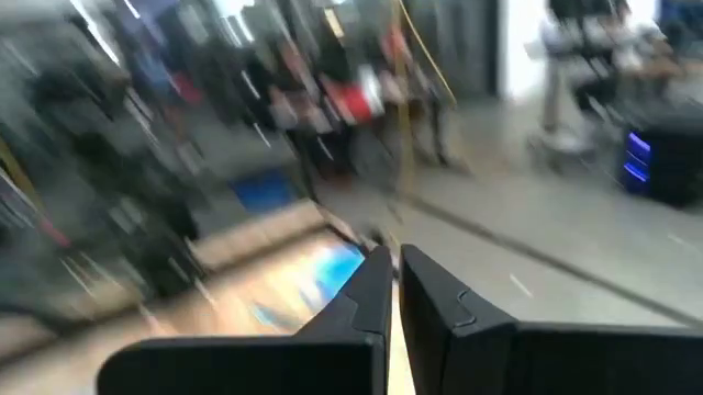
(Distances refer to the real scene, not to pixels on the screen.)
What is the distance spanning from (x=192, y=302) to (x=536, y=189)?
2760mm

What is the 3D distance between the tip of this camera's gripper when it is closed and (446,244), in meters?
2.311

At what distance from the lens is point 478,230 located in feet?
7.933

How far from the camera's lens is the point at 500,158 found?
3519mm

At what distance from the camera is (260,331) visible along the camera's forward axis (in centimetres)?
60.1

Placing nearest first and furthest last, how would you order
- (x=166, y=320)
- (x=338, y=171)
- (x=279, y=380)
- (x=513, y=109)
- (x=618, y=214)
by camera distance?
(x=279, y=380)
(x=166, y=320)
(x=618, y=214)
(x=338, y=171)
(x=513, y=109)

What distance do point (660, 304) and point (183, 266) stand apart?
197.1 centimetres

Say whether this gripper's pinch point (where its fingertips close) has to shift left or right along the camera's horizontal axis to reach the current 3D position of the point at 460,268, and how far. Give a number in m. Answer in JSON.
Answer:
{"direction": "right", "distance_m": 0.590}

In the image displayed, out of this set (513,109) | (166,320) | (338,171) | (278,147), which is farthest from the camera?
(513,109)

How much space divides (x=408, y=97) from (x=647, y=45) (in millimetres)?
1775

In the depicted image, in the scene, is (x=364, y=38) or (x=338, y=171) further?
(x=338, y=171)

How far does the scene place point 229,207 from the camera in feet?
9.532

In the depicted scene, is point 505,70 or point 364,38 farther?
point 505,70

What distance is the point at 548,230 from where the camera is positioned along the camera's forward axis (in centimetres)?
228.0

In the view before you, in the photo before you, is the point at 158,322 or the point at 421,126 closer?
the point at 158,322

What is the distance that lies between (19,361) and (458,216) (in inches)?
94.66

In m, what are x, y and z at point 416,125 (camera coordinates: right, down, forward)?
(0.664, -0.830, 4.016)

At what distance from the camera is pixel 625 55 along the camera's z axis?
2.719m

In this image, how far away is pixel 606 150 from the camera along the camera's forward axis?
10.026 ft

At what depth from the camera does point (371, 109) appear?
2.761 meters

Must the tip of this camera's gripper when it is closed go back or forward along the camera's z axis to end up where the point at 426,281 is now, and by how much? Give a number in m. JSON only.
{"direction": "back", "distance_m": 0.032}

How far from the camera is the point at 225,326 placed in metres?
0.626

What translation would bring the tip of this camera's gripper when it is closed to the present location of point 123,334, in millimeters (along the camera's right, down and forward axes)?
(-438, 227, 536)

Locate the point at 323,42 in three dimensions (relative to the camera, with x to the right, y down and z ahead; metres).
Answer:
(-0.246, -1.130, 2.558)

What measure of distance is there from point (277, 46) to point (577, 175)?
100.58 inches

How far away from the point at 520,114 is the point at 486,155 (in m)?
1.441

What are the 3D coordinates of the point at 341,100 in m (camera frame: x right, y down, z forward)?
(-0.123, -0.734, 2.645)
